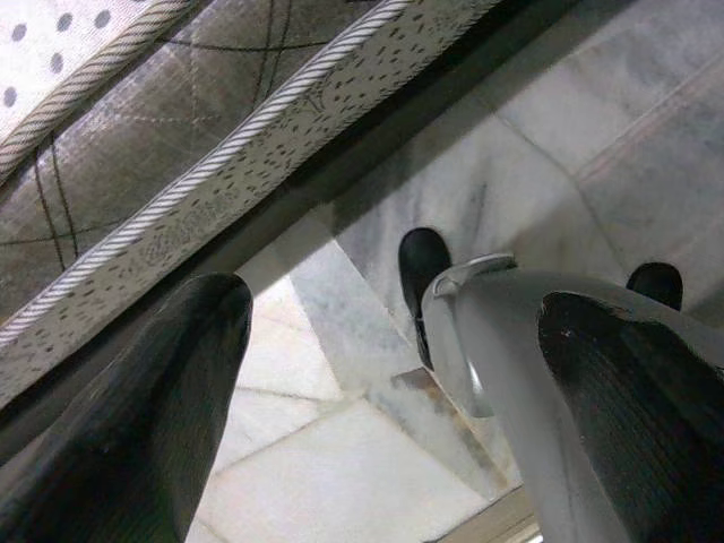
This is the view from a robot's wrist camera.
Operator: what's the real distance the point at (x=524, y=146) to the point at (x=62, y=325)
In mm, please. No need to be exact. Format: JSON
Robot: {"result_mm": 544}
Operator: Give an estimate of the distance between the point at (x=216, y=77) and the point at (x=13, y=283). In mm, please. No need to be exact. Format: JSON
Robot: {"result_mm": 163}
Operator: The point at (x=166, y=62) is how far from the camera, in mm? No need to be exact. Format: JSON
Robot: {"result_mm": 204}
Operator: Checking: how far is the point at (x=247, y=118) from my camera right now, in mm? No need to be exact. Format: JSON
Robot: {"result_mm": 242}
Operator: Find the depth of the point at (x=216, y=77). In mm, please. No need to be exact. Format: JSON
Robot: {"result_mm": 215}
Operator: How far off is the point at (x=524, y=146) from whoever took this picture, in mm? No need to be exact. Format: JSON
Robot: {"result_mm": 597}
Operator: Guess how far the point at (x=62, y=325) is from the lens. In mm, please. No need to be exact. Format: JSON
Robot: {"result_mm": 330}
